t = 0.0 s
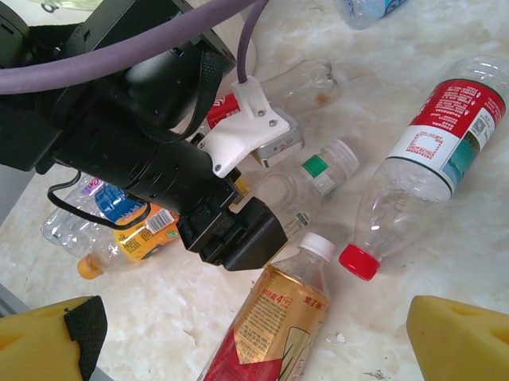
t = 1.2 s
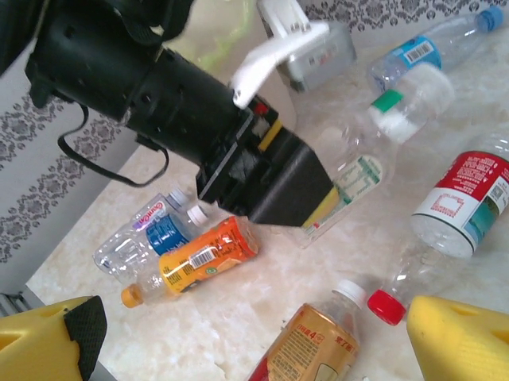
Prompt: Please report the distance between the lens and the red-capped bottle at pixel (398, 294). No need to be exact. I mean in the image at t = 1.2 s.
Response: 11 inches.

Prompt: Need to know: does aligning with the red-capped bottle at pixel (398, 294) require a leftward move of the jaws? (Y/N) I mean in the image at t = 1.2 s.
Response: N.

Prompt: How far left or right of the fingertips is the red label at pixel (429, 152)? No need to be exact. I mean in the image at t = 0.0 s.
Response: Right 6 inches.

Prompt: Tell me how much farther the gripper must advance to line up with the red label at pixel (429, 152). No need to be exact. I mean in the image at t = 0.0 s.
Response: 7 inches.

